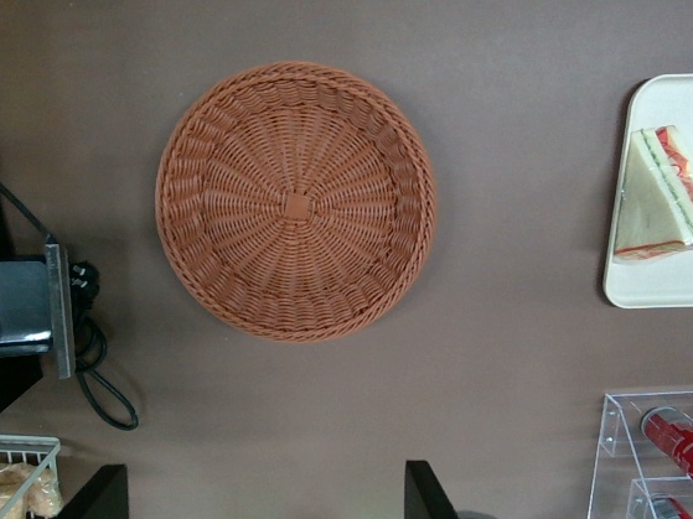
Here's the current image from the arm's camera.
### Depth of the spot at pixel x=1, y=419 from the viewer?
24.3 inches.

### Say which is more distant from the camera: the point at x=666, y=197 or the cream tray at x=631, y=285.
The cream tray.

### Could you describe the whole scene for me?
A plain grey-brown surface is seen from above, with a large empty wicker basket near the middle. Around the edges are a white tray with a sandwich, a clear container holding red cans, a white basket with packaged food, and a metal device with a black cable. Dark gripper fingers poke in at the bottom.

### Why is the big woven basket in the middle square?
The big woven basket is actually round, not square.

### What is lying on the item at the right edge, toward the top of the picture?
It is a triangular sandwich with white bread.

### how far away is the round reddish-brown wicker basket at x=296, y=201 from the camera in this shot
21.3 inches.

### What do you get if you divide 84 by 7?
12

